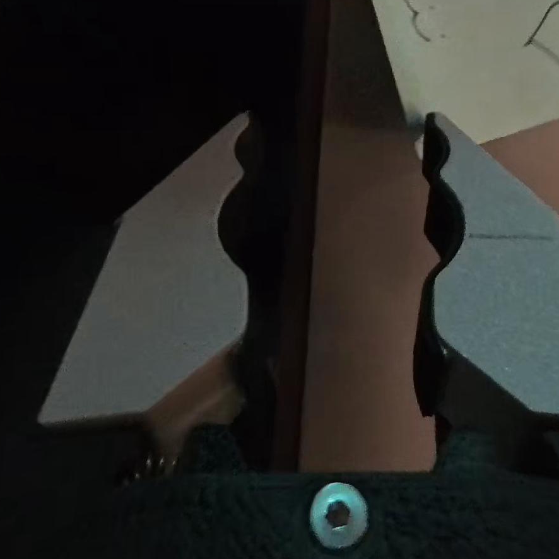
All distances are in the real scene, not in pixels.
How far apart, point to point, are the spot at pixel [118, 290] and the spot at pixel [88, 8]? approximately 246 mm
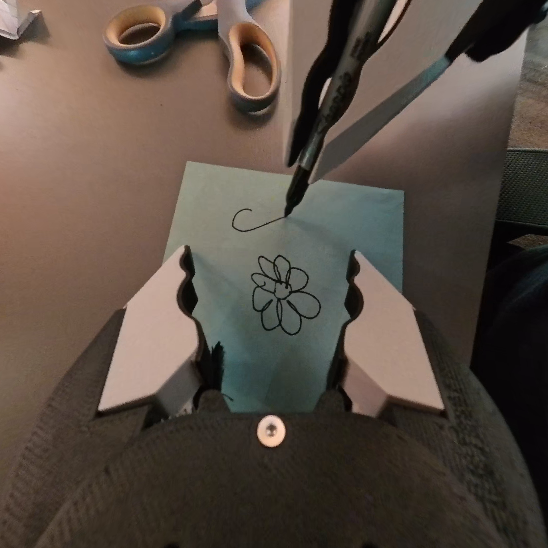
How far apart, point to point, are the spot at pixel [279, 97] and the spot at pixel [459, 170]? approximately 146 mm
